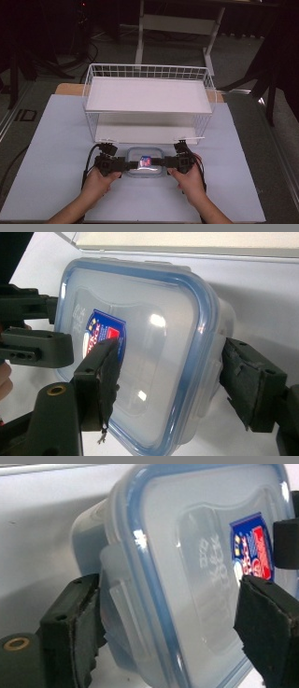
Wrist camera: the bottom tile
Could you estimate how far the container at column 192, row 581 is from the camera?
8.3 cm.
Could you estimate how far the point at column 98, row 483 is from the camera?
16.5 cm.
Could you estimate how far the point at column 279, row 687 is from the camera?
7.1 cm.
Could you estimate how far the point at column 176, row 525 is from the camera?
8.2 cm.
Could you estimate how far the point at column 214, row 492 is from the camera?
9.6 cm.
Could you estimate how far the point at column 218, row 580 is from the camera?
9.1 cm.
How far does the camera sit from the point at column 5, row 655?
Depth: 6.0 cm.
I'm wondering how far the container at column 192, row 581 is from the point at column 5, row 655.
Just about 5.5 cm.
